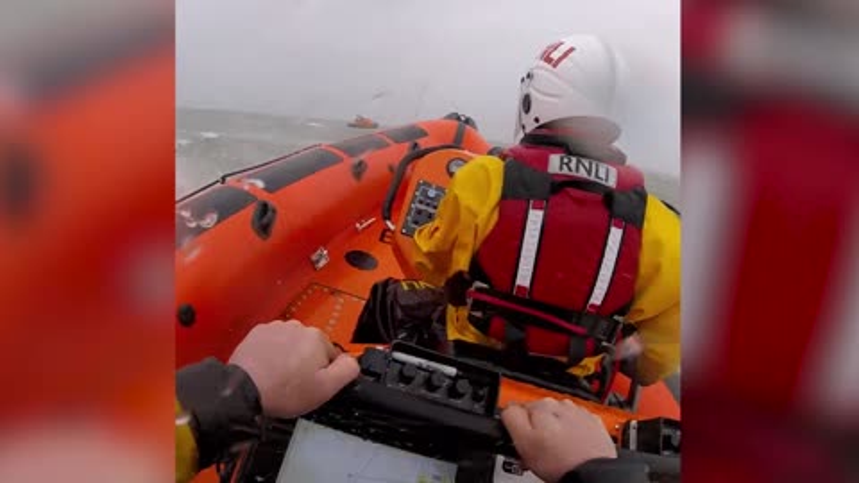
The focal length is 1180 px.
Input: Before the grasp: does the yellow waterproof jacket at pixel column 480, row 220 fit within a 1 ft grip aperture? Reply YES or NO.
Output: NO.
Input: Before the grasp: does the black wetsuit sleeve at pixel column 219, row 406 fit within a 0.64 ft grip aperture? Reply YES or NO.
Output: YES.
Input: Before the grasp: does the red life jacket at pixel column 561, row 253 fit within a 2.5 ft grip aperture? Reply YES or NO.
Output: YES.
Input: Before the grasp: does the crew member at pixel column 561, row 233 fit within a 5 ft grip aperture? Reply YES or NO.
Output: YES.
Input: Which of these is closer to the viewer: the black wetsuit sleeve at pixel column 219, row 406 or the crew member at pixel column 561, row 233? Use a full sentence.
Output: Of the black wetsuit sleeve at pixel column 219, row 406 and the crew member at pixel column 561, row 233, nearest the camera position is the black wetsuit sleeve.
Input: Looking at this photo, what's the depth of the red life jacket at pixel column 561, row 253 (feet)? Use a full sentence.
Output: The red life jacket at pixel column 561, row 253 has a depth from the camera of 9.3 ft.
